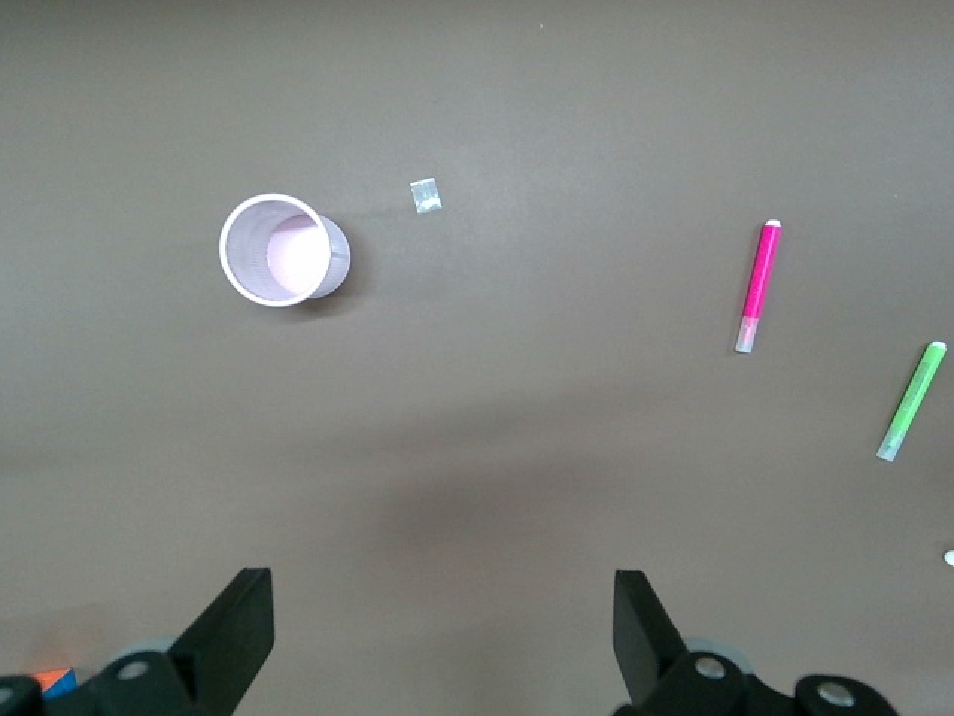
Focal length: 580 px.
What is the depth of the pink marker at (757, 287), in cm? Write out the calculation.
Actual size ~ 13.0 cm
Endpoints: (742, 350), (775, 220)
Apparent size = sqrt((775 - 742)**2 + (350 - 220)**2) = 134 px
Depth = focal length * actual size / apparent size = 580 * 13.0 / 134 = 56.3 cm
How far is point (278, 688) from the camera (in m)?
0.62
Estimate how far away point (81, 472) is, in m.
0.59
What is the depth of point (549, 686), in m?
0.63
